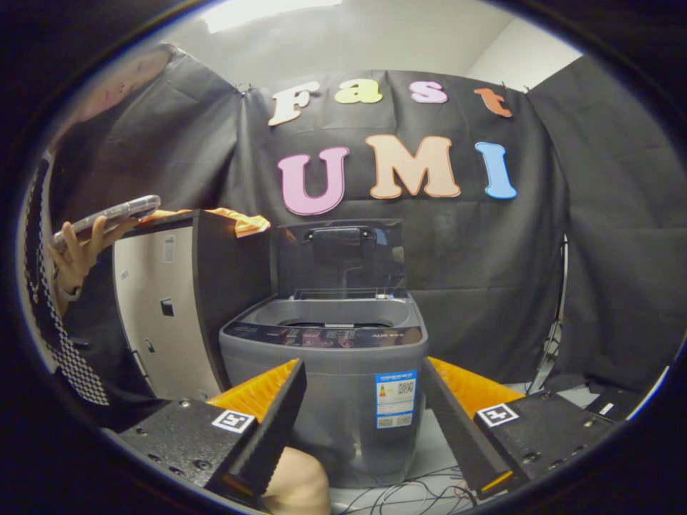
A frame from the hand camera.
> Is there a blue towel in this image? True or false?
false
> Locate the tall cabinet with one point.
x=188, y=300
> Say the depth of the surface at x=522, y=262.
roughly 32.1 inches
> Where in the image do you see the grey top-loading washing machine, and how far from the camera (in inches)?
x=331, y=372, 14.6 inches
